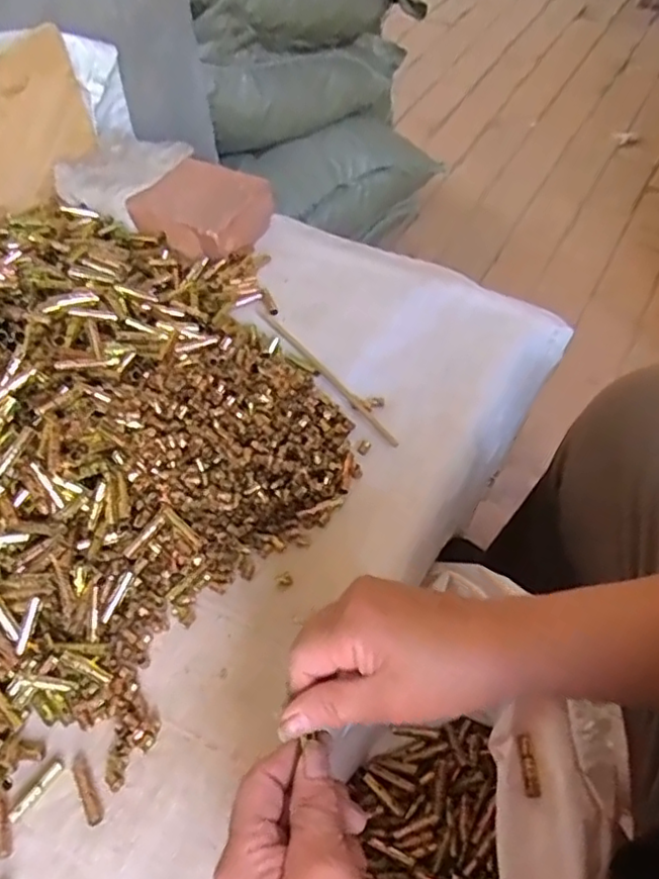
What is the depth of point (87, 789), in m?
0.422
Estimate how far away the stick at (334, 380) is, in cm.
61.3
